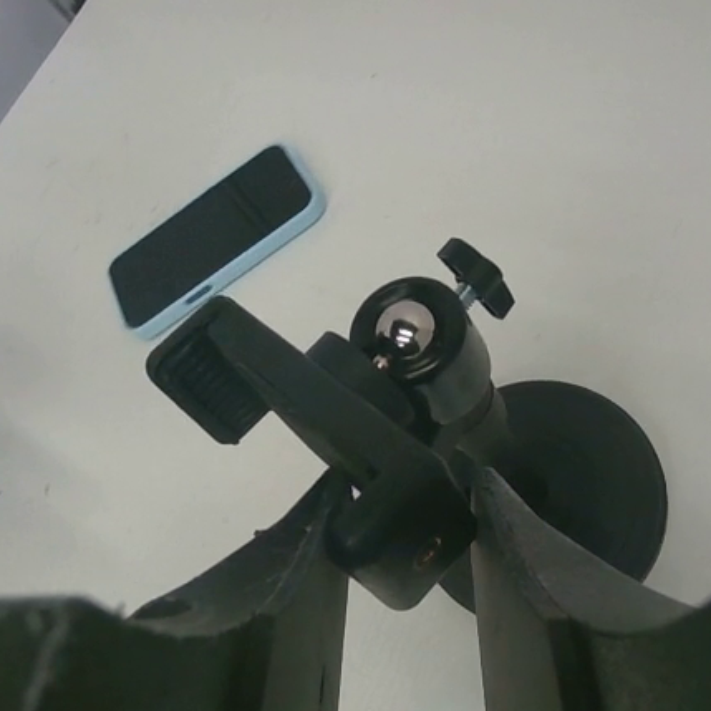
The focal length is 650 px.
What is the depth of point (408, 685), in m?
0.283
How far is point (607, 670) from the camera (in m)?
0.047
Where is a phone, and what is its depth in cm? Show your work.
Pixel: (257, 207)
Edges: (119, 308), (307, 173)
Span in pixels = sqrt((307 - 119)^2 + (308 - 173)^2) = 231 px
Real span ≈ 14.9 cm
Distance = focal length * real span / span in pixels = 650 * 14.9 / 231 = 41.9 cm
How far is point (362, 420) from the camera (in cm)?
11.2
